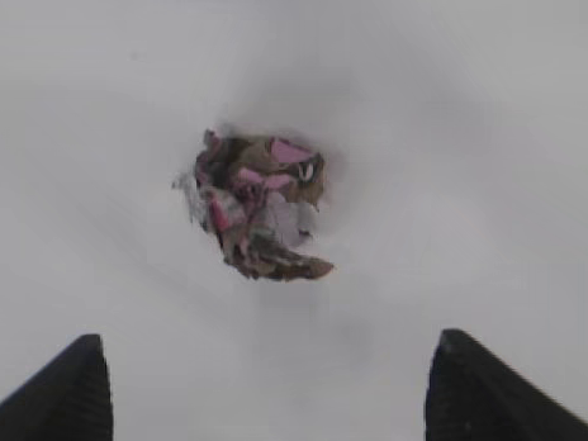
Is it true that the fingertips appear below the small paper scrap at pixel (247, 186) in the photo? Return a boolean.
true
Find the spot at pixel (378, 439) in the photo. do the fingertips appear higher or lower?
higher
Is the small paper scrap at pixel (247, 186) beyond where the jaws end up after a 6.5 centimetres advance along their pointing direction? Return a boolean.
false
